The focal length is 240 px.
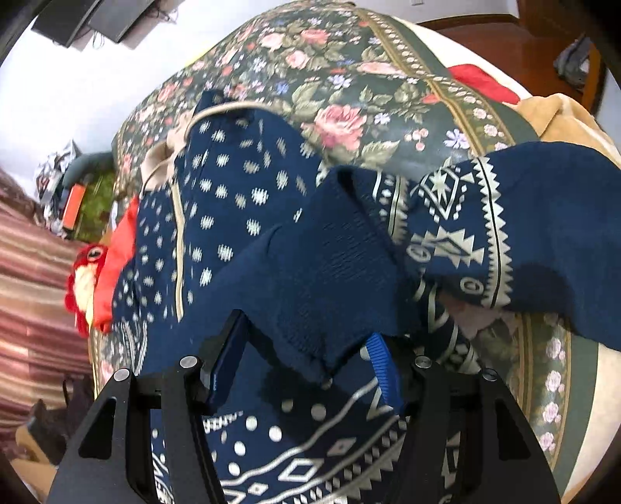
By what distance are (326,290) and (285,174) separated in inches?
3.48

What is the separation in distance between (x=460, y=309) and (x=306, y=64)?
0.365m

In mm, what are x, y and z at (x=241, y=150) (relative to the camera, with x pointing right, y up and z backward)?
(-47, 82, -168)

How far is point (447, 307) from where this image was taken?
11.1 cm

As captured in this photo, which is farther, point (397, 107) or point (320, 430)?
point (397, 107)

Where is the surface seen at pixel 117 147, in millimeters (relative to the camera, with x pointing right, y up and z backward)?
(-504, 298, -457)

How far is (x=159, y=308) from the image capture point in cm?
20.9

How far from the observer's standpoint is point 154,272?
8.81 inches

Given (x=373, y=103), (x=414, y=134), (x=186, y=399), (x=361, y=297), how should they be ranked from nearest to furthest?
(x=186, y=399), (x=361, y=297), (x=414, y=134), (x=373, y=103)

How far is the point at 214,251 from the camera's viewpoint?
160 millimetres

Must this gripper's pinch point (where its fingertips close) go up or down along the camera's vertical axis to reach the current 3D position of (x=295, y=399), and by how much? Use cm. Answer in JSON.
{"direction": "down", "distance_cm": 3.8}

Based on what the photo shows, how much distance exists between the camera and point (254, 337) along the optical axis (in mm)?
113

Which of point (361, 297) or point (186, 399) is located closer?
point (186, 399)

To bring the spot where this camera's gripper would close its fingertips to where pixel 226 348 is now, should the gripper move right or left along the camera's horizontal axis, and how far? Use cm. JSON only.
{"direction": "left", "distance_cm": 2.9}

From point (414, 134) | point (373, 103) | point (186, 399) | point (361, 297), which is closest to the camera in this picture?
point (186, 399)

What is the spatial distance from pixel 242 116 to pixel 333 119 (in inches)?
3.12

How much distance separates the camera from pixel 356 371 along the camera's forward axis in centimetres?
10.6

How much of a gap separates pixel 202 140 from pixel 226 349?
0.573 ft

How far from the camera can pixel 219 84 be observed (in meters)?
0.337

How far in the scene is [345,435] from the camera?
93mm

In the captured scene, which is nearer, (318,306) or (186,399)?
(186,399)

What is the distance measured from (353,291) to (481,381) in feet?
0.200

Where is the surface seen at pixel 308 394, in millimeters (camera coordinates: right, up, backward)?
(3, -71, -109)

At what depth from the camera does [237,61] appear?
313 mm

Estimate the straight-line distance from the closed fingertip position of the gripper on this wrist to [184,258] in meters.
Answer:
0.120

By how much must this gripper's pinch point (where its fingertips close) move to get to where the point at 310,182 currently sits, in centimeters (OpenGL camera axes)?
(0.4, 8.1, -0.9)

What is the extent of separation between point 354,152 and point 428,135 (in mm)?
60
